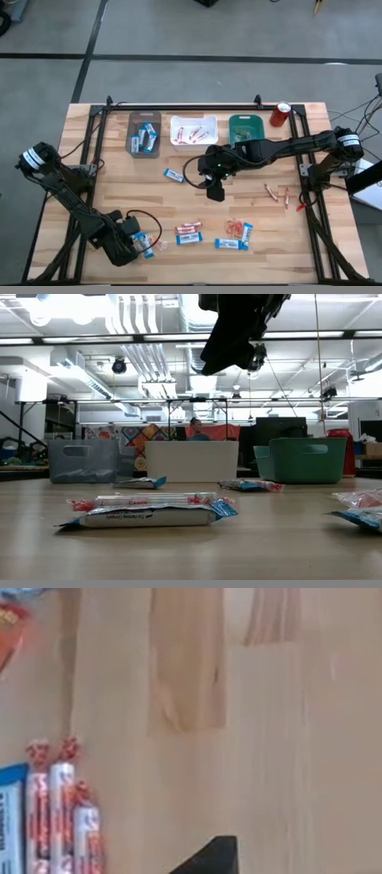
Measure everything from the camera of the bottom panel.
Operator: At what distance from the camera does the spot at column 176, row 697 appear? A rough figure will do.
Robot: 12 in.
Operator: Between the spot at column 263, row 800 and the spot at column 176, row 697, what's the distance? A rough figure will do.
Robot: 3 in.
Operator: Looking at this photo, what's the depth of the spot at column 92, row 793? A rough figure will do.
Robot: 12 in.
